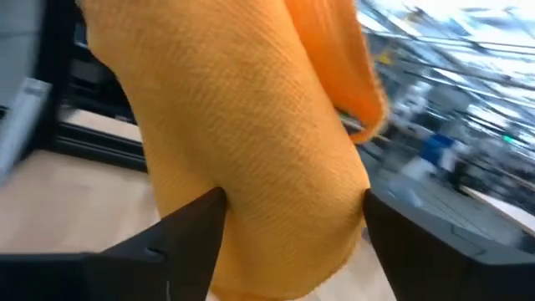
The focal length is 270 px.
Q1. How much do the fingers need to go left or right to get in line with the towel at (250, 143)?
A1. left 1.7 centimetres

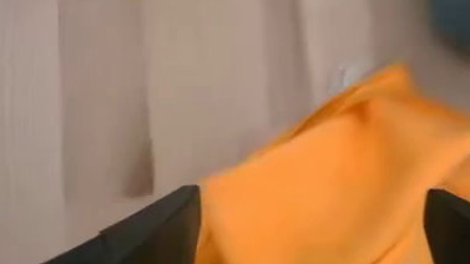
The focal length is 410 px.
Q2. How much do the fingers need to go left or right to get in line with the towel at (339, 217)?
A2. right 1.6 centimetres

